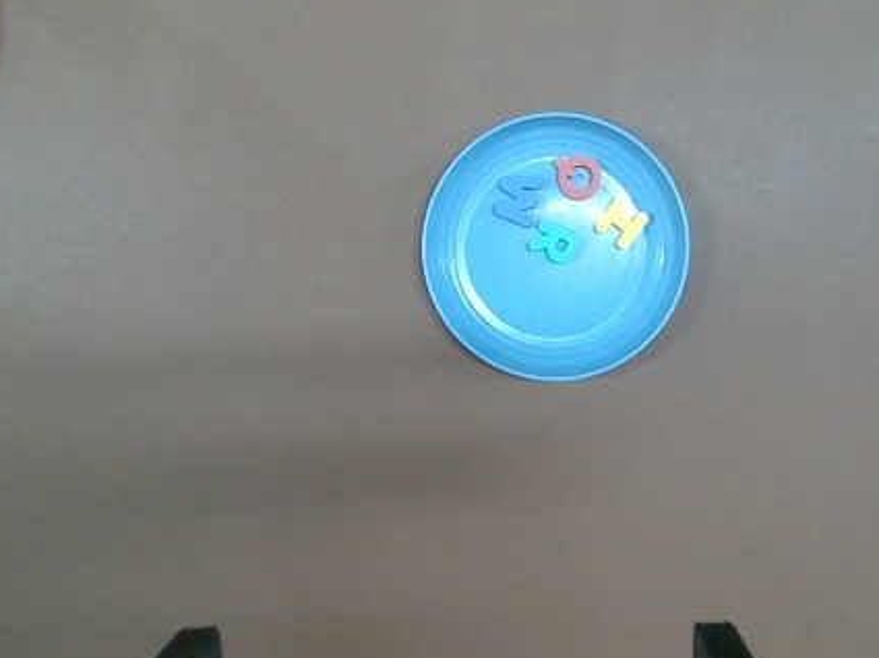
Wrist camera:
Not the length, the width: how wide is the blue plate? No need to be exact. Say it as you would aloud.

Twenty centimetres.

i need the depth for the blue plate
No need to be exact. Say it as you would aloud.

Sixty-one centimetres.

